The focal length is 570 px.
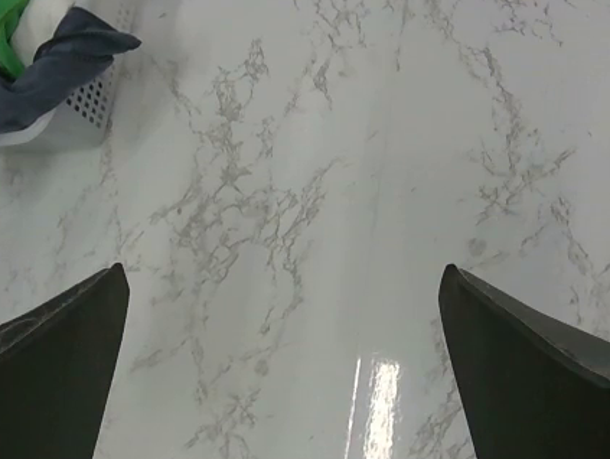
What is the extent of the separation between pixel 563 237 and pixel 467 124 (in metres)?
0.112

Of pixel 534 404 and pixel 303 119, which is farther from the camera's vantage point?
pixel 303 119

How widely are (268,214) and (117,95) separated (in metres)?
0.268

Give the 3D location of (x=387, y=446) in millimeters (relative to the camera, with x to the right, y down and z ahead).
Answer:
(58, 153, 405)

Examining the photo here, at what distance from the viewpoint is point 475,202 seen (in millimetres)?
423

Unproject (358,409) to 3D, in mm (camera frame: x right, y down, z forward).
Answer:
(39, 131, 420)

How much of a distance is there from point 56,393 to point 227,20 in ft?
1.797

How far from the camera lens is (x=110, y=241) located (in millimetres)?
577

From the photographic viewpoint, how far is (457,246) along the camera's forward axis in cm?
42.0

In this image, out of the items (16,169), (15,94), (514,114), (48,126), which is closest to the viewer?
(514,114)

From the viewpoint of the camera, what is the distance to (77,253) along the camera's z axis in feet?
1.948

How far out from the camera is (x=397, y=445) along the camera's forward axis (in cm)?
40.1

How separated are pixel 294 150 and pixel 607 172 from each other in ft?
0.816

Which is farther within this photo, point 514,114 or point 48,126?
point 48,126

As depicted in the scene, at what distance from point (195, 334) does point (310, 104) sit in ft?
0.756

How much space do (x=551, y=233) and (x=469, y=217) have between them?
5.7 cm

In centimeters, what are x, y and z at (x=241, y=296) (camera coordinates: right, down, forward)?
(-5.5, 5.8, 49.0)

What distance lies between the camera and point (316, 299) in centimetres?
45.8

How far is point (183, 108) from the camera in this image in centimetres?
58.2

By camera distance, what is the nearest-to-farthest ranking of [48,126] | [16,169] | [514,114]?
[514,114], [48,126], [16,169]

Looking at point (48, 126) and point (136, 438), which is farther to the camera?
point (48, 126)

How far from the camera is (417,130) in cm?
45.9

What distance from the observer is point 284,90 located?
531mm
